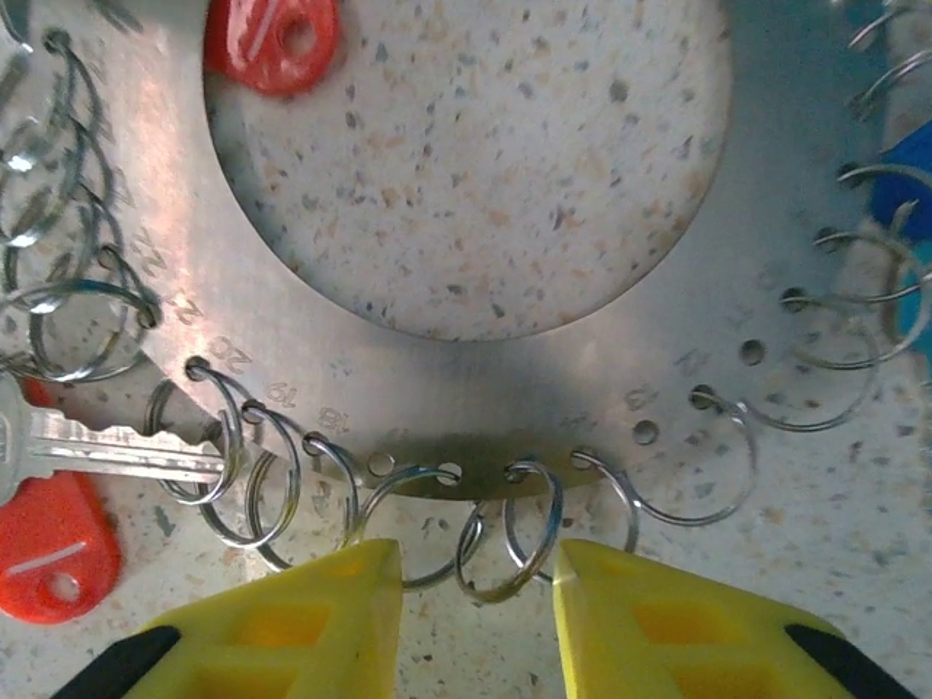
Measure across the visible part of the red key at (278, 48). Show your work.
Actual span ~ 2.1 cm
Edges: (206, 48), (335, 48)
Span in pixels = 335 - 206 = 129 px
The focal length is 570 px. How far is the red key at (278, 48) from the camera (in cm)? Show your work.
Depth = focal length * actual span / span in pixels = 570 * 2.1 / 129 = 9.3 cm
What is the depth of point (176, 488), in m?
0.10
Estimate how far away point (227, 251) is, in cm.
9.6
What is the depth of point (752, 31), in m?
0.10
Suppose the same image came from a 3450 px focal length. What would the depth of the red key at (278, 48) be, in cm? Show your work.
Depth = focal length * actual span / span in pixels = 3450 * 2.1 / 129 = 56.2 cm
